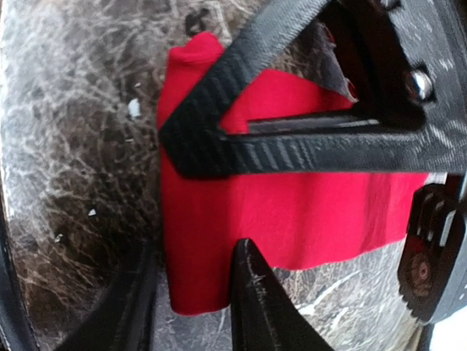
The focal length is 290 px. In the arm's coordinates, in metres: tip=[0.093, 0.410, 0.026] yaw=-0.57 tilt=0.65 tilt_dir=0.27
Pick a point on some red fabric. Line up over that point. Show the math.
Red fabric: at (306, 221)
Going straight down, the gripper lands at: (193, 252)
Error right in the picture: about 0.056 m
Error up in the picture: about -0.003 m
Picture right, in the arm's axes = (cos(yaw), sin(yaw)) = (cos(-0.57), sin(-0.57)) = (0.842, -0.540)
Picture up, in the arm's axes = (-sin(yaw), cos(yaw)) = (0.540, 0.842)
Move = error right * picture right + error up * picture up = 0.056 * (0.842, -0.540) + (-0.003) * (0.540, 0.842) = (0.046, -0.033) m
Goal = tip + move = (0.093, 0.410) + (0.046, -0.033) = (0.139, 0.377) m
Length of the move = sqrt(0.046^2 + (-0.033)^2) = 0.057 m
Lined up before moving (within 0.02 m)? 0.057 >= 0.02, so no
